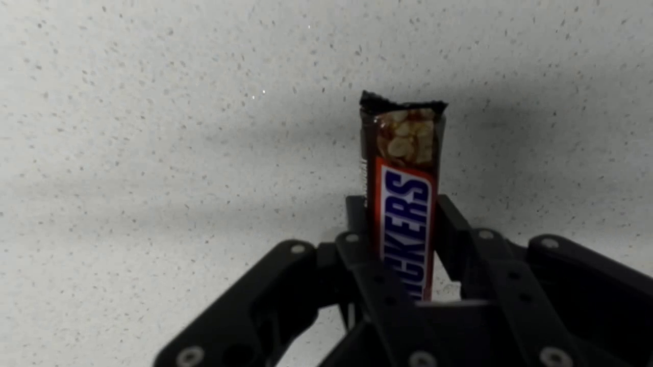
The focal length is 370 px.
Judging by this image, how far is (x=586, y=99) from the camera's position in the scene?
23.1cm

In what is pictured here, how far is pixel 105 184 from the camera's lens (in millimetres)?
247

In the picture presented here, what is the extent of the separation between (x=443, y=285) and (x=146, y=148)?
0.232 metres

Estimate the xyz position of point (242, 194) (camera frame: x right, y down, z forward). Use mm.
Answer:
(-58, 7, 252)

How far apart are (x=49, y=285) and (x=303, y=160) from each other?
21.5 centimetres

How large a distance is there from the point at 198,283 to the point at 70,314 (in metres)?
0.106

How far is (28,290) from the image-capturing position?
0.279 meters

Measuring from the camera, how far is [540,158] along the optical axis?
0.809 ft

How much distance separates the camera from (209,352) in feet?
0.266

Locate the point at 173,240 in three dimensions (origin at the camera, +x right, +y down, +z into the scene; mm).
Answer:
(-110, 40, 265)

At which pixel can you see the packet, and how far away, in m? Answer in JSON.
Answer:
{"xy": [407, 196], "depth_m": 0.147}

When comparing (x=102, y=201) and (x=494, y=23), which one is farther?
(x=102, y=201)

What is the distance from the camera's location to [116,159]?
0.788 ft

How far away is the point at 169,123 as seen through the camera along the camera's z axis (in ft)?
0.759

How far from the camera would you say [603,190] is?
0.845 feet

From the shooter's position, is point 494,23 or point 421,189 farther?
point 494,23

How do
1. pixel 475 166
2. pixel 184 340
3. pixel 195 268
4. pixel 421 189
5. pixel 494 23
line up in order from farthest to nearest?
pixel 195 268
pixel 475 166
pixel 494 23
pixel 421 189
pixel 184 340

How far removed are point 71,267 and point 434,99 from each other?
0.279 metres
